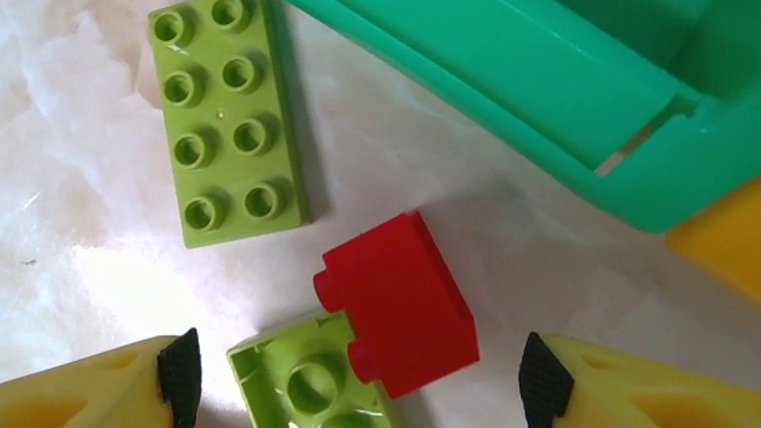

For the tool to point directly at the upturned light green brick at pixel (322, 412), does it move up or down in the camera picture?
down

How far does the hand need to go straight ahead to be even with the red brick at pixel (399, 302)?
12mm

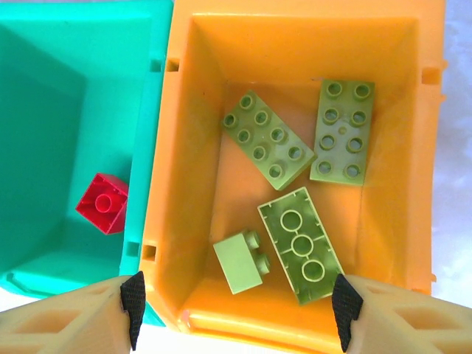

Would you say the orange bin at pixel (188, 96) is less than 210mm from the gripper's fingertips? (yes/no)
yes

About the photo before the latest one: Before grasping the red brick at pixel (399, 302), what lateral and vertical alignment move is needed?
8mm right; 3mm up

